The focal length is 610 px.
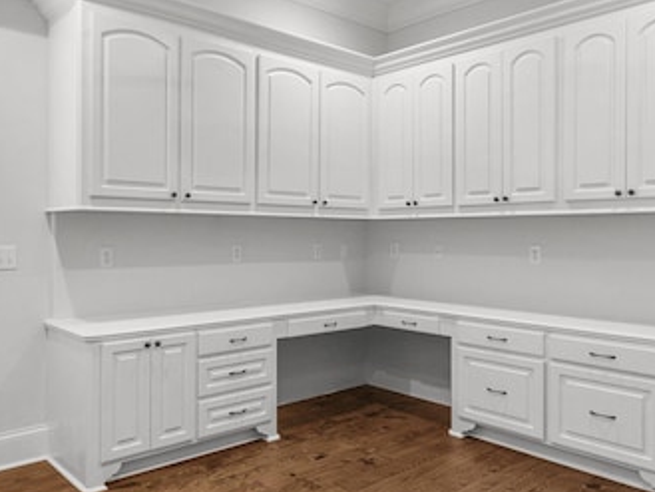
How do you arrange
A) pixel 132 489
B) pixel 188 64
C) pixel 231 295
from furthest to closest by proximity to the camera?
pixel 231 295 > pixel 188 64 > pixel 132 489

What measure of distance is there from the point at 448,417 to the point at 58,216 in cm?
281

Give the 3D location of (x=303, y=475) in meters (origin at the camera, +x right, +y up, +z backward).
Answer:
(-0.14, -1.17, -3.14)

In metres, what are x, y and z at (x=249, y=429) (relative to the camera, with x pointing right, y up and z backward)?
(-0.47, -1.08, -3.58)

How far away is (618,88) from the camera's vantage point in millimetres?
3387

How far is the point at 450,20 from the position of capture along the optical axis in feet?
15.0

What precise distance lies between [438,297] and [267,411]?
160 cm

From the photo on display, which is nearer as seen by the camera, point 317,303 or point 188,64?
point 188,64

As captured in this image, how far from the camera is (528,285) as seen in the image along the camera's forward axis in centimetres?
408

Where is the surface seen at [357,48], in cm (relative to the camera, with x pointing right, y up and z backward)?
(21, 153, -478)

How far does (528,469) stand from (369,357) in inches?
72.1

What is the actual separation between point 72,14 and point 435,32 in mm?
2699

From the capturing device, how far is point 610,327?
337 centimetres

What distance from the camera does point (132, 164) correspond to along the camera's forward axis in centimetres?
315

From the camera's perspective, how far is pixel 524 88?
3.74 metres

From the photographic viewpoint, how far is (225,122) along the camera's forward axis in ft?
11.8

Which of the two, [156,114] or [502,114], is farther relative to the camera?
[502,114]

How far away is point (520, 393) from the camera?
3.51 meters

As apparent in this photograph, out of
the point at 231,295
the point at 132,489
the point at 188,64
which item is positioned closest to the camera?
the point at 132,489

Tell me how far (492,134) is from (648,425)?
1800 millimetres

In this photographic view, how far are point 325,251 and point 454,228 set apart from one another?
961 mm

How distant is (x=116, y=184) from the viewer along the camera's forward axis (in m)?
3.09
